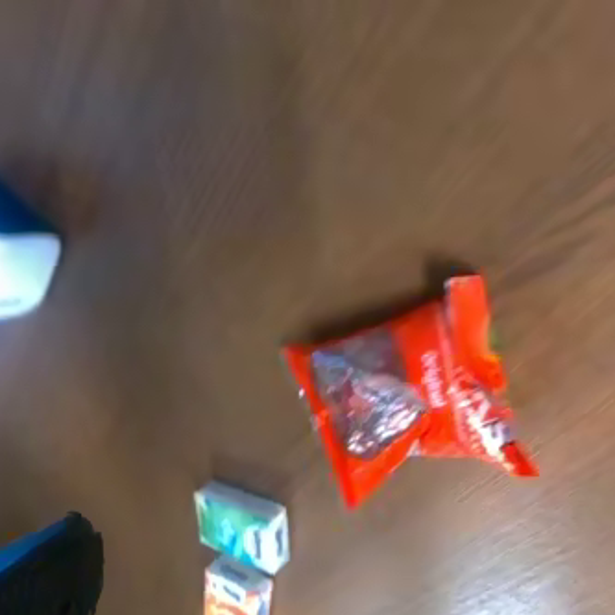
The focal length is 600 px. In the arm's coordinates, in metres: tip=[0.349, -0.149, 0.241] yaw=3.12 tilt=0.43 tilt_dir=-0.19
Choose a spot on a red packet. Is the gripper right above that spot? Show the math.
Red packet: pixel (401, 385)
Where the gripper would land: (588, 243)
Gap right in the image ≈ -0.089 m
Gap up in the image ≈ -0.085 m
Image right, in the arm's axes = (cos(yaw), sin(yaw)) = (cos(3.12), sin(3.12)) = (-1.000, 0.022)
Image up, in the arm's axes = (-sin(yaw), cos(yaw)) = (-0.022, -1.000)
Move = gap right × image right + gap up × image up = -0.089 × (-1.000, 0.022) + (-0.085) × (-0.022, -1.000) = (0.091, 0.083) m
New position = tip + move = (0.349, -0.149) + (0.091, 0.083) = (0.440, -0.066) m
Length of the move = √(0.091² + 0.083²) = 0.123 m
Lined up (within 0.02 m)? 0.123 ≥ 0.02, so no
